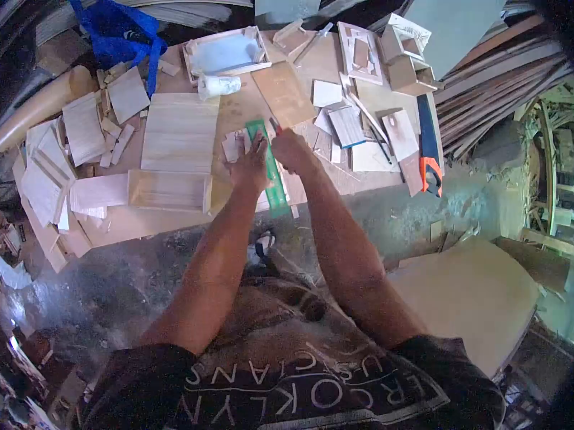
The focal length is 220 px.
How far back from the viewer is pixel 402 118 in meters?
0.598

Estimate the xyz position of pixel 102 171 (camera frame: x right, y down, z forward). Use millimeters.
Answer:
(-495, -122, 432)

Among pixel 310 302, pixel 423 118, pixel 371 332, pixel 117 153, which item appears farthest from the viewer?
pixel 423 118

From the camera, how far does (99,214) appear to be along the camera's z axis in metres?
0.449

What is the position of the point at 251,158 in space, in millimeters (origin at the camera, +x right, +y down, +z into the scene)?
(-77, -127, 473)

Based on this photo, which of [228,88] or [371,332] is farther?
[228,88]

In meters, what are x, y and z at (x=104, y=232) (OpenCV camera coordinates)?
(-0.512, 0.049, 0.461)

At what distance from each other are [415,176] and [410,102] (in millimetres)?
265

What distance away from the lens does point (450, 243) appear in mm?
1984

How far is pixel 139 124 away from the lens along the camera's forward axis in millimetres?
444

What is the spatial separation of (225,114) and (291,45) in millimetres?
289

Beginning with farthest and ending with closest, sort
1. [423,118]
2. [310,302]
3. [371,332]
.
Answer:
[423,118], [310,302], [371,332]

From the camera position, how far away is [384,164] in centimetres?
62.1

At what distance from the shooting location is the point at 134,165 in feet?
1.513

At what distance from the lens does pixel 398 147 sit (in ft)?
1.994

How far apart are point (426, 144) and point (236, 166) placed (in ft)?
2.197

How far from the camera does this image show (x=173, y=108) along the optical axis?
17.76 inches

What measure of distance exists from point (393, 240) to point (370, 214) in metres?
0.350

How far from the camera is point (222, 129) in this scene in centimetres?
51.5

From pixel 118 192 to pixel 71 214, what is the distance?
8.09 inches

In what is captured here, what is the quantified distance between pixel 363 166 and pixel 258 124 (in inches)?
12.55

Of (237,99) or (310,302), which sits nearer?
(310,302)
